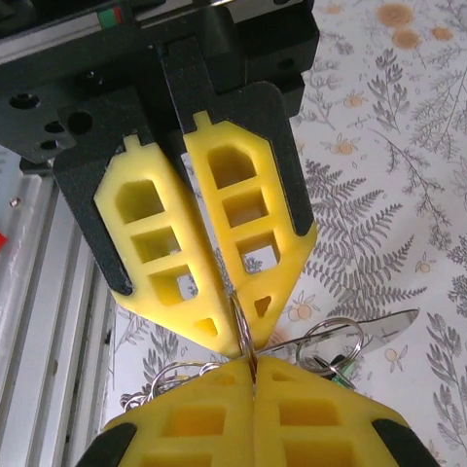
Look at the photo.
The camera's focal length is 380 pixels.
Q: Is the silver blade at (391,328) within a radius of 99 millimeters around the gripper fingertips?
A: Nope
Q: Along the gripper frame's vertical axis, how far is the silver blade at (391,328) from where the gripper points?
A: Down 106 millimeters
